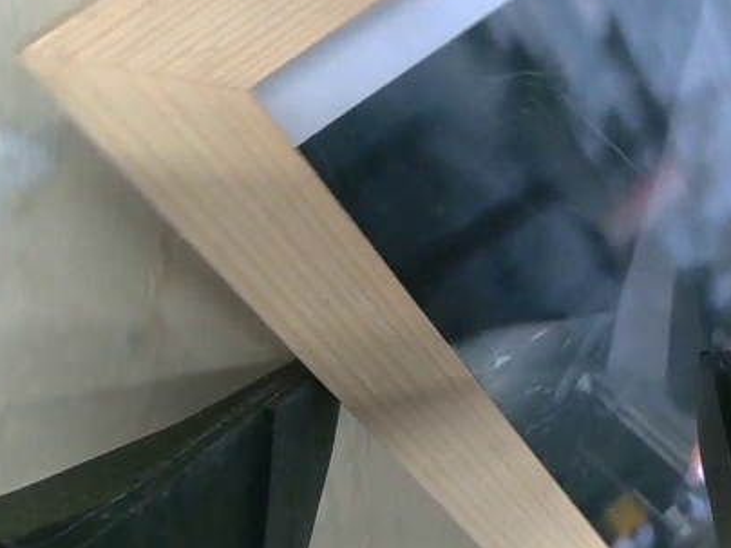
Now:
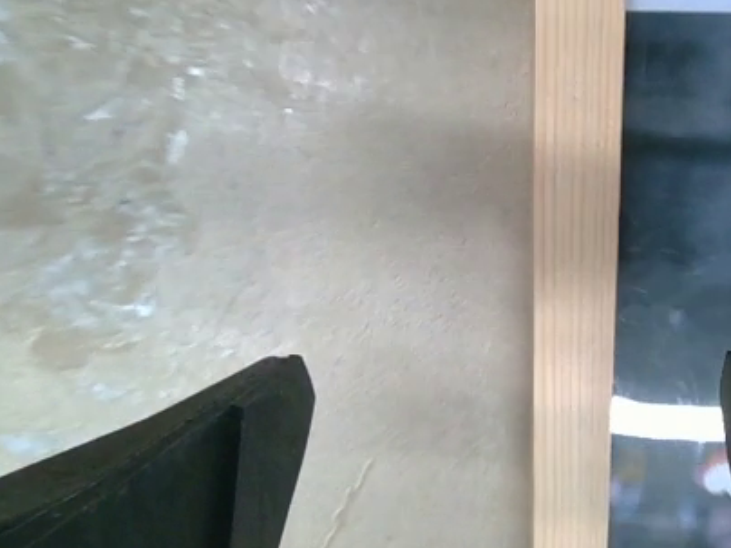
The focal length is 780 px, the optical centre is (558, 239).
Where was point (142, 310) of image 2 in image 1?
out of view
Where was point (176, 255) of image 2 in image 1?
out of view
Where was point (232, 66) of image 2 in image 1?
out of view
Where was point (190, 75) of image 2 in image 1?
out of view
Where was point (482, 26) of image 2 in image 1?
out of view
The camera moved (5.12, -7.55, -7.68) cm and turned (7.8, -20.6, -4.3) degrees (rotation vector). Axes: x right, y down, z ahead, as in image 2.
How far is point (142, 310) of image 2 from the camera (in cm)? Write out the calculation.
Same point in image 1: out of view, so can't triangulate
Depth ≈ 20.0 cm
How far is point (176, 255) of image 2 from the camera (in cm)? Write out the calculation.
Same point in image 1: out of view, so can't triangulate
Depth ≈ 19.7 cm
